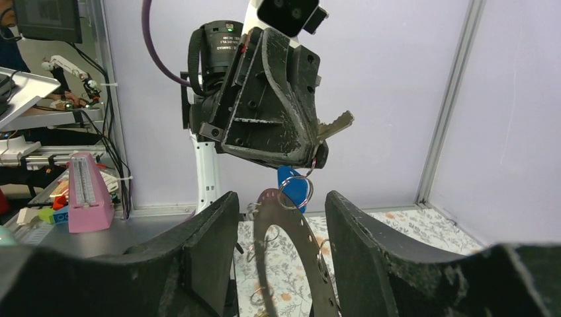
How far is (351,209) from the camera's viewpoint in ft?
0.371

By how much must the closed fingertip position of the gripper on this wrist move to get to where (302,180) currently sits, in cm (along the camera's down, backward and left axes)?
(-0.7, -1.9, -1.2)

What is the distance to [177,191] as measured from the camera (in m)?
0.887

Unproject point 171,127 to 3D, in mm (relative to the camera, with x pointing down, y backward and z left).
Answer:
(-98, -805, 316)

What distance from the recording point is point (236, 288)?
615 mm

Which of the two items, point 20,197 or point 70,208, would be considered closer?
point 70,208

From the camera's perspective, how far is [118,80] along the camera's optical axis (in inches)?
28.69

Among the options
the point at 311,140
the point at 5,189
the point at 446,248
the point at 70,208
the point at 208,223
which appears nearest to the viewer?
the point at 208,223

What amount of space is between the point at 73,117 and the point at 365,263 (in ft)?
2.744

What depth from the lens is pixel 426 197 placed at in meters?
1.080

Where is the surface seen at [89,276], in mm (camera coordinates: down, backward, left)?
(17, -41, 28)

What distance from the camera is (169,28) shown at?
2.322 feet

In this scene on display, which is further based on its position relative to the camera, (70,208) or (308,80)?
(70,208)

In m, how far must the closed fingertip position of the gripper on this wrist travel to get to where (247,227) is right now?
0.707

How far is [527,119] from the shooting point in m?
0.720

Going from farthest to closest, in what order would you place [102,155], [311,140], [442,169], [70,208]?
[102,155] > [442,169] > [70,208] > [311,140]

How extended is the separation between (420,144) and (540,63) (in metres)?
0.391

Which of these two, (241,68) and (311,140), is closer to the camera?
(311,140)

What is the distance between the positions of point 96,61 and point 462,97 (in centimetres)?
105.5

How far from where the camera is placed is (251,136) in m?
0.211

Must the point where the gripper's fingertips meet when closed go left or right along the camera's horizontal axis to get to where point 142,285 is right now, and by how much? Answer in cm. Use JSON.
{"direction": "left", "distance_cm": 2.4}

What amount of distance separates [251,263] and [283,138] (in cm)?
58.3

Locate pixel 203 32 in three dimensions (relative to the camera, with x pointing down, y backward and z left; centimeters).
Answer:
(-13.3, -29.1, 8.1)

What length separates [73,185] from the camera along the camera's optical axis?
723 mm

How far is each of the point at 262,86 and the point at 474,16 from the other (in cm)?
94.1

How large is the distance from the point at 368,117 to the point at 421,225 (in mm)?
384

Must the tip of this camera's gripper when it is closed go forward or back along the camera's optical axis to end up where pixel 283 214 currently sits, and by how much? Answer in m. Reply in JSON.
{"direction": "forward", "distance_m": 0.025}
